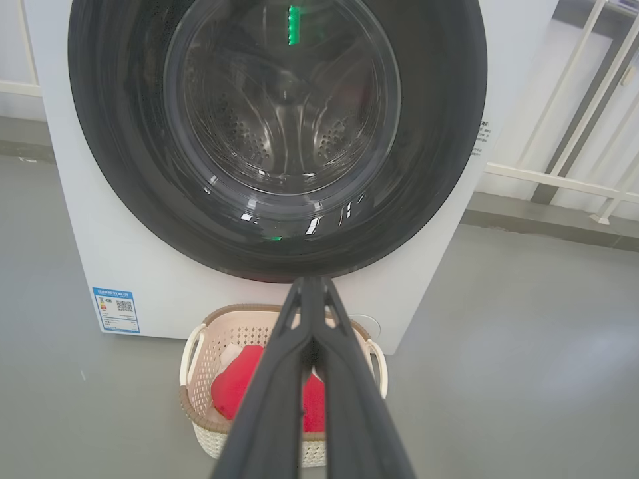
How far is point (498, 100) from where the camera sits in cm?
44.2

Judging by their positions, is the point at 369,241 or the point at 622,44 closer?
the point at 369,241

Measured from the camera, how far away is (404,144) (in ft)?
1.456

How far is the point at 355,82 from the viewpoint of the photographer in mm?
444

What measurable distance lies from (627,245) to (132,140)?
215.0 centimetres

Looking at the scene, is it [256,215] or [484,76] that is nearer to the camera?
[484,76]

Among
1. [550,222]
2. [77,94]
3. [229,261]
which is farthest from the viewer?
[550,222]

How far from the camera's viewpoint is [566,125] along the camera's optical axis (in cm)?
156.3

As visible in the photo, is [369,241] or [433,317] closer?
[369,241]

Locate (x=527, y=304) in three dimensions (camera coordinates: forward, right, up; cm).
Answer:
(103.5, 67.2, -21.1)

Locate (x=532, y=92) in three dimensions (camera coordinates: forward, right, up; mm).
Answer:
(1420, 924, 635)

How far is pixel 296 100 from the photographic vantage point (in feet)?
1.535

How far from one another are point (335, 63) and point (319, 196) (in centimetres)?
18.8

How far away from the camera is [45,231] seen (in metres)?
0.882

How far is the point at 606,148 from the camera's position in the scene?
1.518 metres

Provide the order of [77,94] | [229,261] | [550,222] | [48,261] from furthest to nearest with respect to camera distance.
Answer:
[550,222], [48,261], [229,261], [77,94]

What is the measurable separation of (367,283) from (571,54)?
1.478m

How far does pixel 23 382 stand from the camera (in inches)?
20.81

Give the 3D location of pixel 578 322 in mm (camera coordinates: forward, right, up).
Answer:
(999, 818, -263)

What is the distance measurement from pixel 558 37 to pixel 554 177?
2.020 feet

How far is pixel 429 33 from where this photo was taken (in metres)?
0.370

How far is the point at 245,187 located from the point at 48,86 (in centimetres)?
27.6

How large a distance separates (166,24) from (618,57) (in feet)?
5.982
